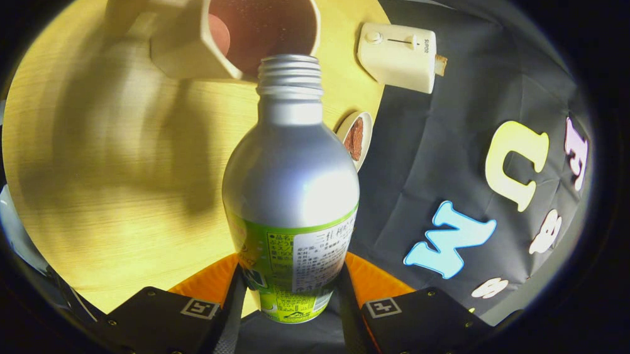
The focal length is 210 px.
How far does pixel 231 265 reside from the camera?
0.380ft

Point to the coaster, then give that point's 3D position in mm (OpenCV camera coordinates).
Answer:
(356, 138), at (104, -109, 500)

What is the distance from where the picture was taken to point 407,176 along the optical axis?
702 millimetres

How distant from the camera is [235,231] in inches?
3.43

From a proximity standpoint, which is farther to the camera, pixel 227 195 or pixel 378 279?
pixel 378 279

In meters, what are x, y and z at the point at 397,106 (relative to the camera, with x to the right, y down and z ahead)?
(0.313, -0.293, 0.681)

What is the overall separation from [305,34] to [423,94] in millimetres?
688

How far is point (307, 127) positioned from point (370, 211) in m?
0.753

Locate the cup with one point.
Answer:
[261, 22]

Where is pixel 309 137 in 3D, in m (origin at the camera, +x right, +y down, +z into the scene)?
(-0.002, -0.018, 0.079)

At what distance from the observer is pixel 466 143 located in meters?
0.588

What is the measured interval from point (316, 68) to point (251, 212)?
2.88 inches

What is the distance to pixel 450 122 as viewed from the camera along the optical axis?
60.4 cm

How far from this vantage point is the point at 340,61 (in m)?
0.348

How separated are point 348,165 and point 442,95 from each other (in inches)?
30.19

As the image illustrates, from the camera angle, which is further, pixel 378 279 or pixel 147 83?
pixel 147 83

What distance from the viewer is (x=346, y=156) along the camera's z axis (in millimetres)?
87

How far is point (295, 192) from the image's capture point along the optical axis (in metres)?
0.073

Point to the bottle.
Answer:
[289,188]

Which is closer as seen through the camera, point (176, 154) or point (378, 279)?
point (378, 279)
